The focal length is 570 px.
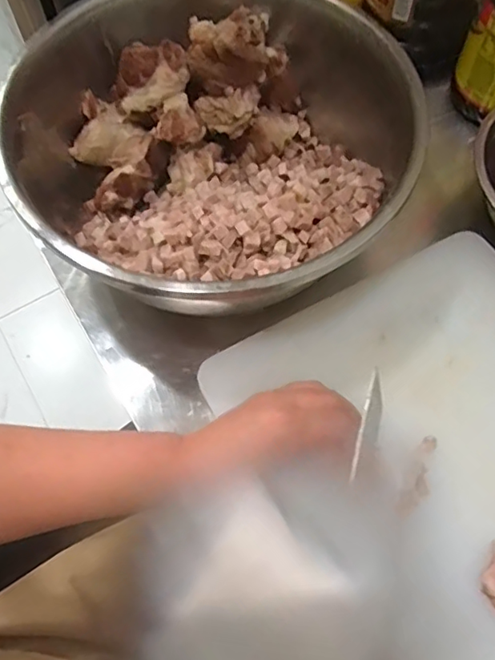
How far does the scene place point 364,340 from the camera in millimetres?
496

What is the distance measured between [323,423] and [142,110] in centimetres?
35.9

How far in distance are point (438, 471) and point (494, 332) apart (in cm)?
13.8

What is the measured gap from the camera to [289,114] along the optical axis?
59.4cm

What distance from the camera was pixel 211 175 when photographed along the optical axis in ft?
1.760

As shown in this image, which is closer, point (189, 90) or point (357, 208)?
point (357, 208)

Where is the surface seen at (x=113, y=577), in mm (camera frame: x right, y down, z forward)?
(-120, 221, 495)

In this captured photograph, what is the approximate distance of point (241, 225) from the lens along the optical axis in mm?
438

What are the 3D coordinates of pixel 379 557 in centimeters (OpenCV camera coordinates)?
(9.8, 17.0, 42.1)

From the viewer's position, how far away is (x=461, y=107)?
67.6 cm

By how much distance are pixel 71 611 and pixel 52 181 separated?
42.6 cm

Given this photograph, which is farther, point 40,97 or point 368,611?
point 40,97

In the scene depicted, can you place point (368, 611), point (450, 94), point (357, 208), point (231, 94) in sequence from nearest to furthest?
point (368, 611)
point (357, 208)
point (231, 94)
point (450, 94)

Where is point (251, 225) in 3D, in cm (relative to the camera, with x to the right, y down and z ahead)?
(0.3, -8.2, 44.7)

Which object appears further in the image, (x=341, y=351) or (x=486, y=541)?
(x=341, y=351)

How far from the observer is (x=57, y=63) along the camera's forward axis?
53.8 centimetres

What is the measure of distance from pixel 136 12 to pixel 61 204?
0.712ft

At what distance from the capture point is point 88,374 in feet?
4.668

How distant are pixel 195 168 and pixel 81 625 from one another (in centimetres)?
42.1

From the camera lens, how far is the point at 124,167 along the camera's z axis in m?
0.559

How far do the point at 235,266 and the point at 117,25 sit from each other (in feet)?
0.941

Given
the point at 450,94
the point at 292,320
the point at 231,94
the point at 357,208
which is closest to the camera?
the point at 357,208

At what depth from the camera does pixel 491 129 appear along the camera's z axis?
1.830 feet
